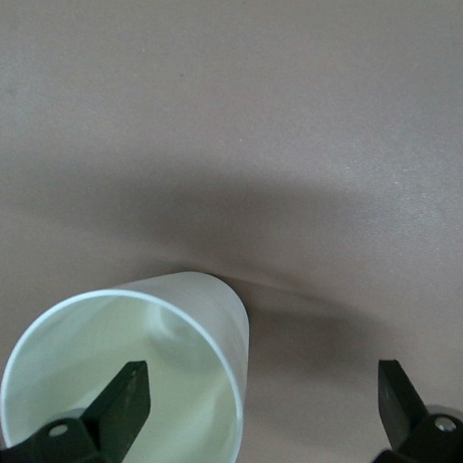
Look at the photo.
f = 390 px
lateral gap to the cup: Left: 3.0 centimeters
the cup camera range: 19.6 centimeters
